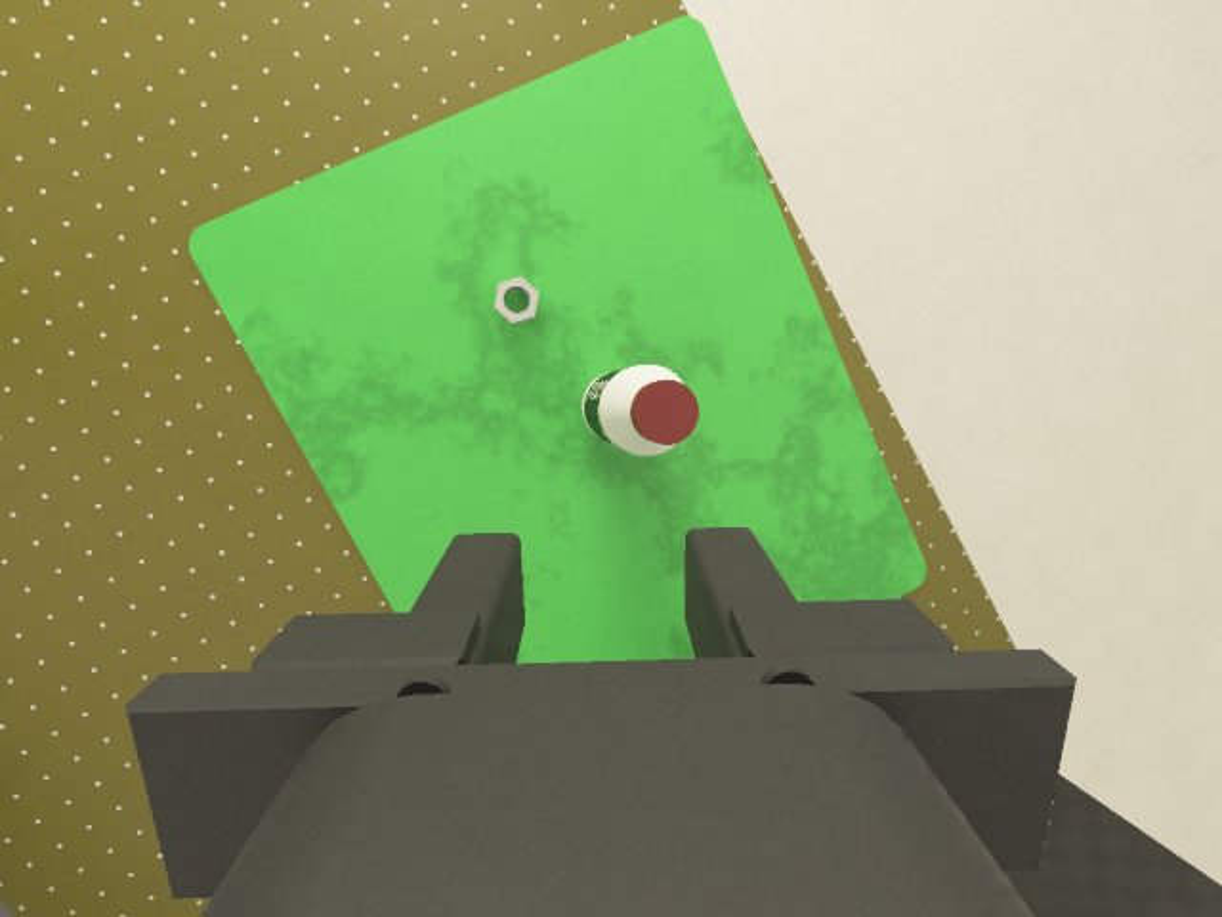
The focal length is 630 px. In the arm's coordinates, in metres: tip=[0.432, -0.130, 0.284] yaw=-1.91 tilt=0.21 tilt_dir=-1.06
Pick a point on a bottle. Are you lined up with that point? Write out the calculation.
Bottle: at (650, 409)
Going straight down, the gripper lands at: (535, 443)
Error right in the picture ≈ 0.048 m
Error up in the picture ≈ 0.024 m
Picture right, in the arm's axes = (cos(yaw), sin(yaw)) = (cos(-1.91), sin(-1.91)) = (-0.333, -0.943)
Picture up, in the arm's axes = (-sin(yaw), cos(yaw)) = (0.943, -0.333)
Move = error right * picture right + error up * picture up = 0.048 * (-0.333, -0.943) + 0.024 * (0.943, -0.333) = (0.007, -0.053) m
Goal = tip + move = (0.432, -0.130) + (0.007, -0.053) = (0.439, -0.183) m
Length of the move = sqrt(0.007^2 + (-0.053)^2) = 0.053 m
Lined up (within 0.02 m)? 0.053 >= 0.02, so no
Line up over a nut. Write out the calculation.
Nut: at (526, 289)
Going straight down, the gripper lands at: (535, 443)
Error right in the picture ≈ -0.003 m
Error up in the picture ≈ 0.099 m
Picture right, in the arm's axes = (cos(yaw), sin(yaw)) = (cos(-1.91), sin(-1.91)) = (-0.333, -0.943)
Picture up, in the arm's axes = (-sin(yaw), cos(yaw)) = (0.943, -0.333)
Move = error right * picture right + error up * picture up = -0.003 * (-0.333, -0.943) + 0.099 * (0.943, -0.333) = (0.094, -0.030) m
Goal = tip + move = (0.432, -0.130) + (0.094, -0.030) = (0.526, -0.160) m
Length of the move = sqrt(0.094^2 + (-0.030)^2) = 0.099 m
Already lined up (within 0.02 m)? 0.099 >= 0.02, so no
